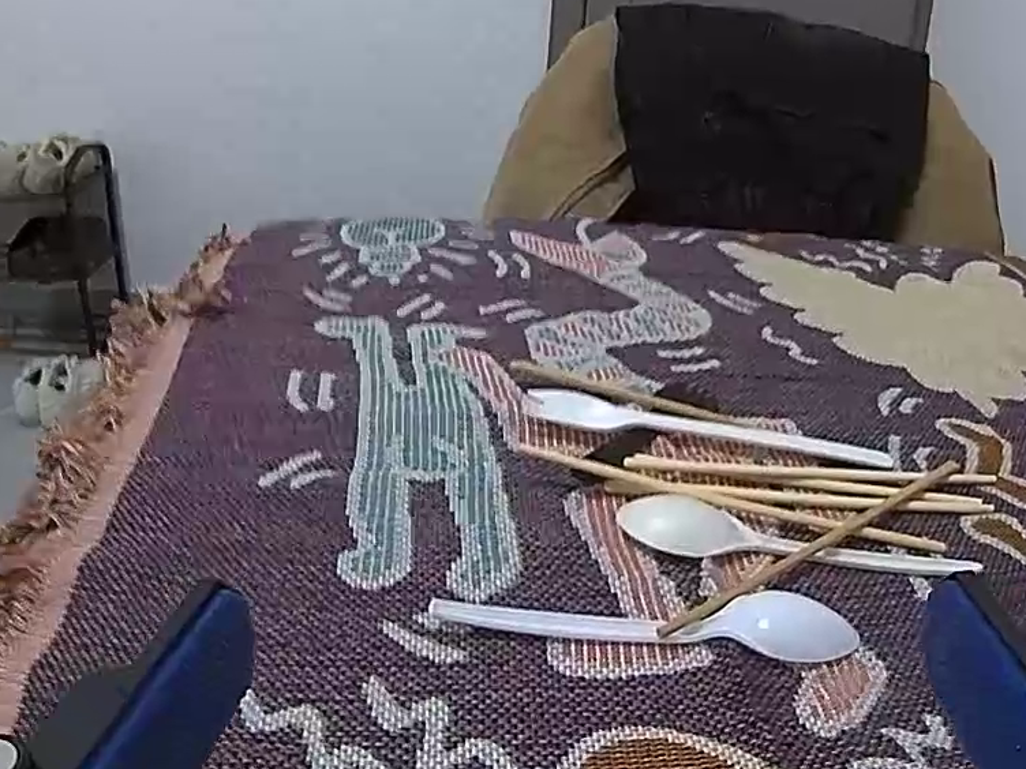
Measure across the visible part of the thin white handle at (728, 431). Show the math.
Real span ≈ 13.2 cm
Edges: (630, 415), (897, 461)
Span in pixels = √((897 - 630)² + (461 - 415)²) = 271 px
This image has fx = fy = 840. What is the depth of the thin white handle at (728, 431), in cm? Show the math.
Distance = focal length × real span / span in pixels = 840 × 13.2 / 271 = 40.9 cm
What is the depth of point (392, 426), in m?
0.383
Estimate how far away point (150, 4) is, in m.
1.543
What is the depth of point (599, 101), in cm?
74.0
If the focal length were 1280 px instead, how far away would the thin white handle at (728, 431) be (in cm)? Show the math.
Distance = focal length × real span / span in pixels = 1280 × 13.2 / 271 = 62.3 cm
